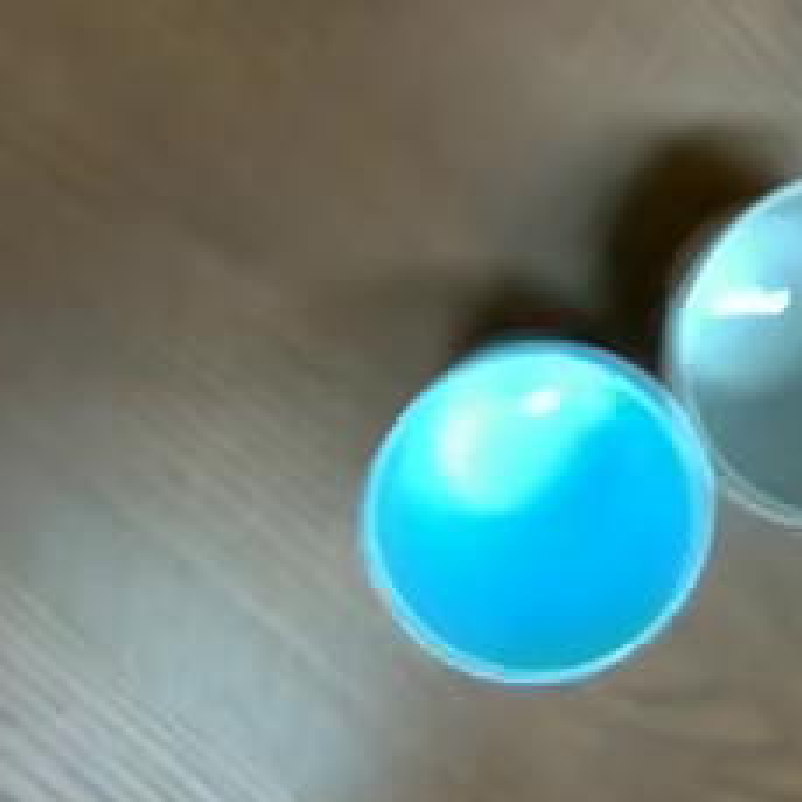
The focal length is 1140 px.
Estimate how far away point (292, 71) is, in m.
0.296
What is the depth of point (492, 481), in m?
0.263
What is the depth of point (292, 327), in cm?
31.6
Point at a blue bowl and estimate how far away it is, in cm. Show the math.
Location: (541, 485)
Edge pixels: (392, 611), (684, 416)
Size in the image = √((684 − 392)² + (611 − 416)²) = 351 px
Physical size ≈ 7.7 cm
Distance = focal length × physical size / size in the image = 1140 × 7.7 / 351 = 25.0 cm
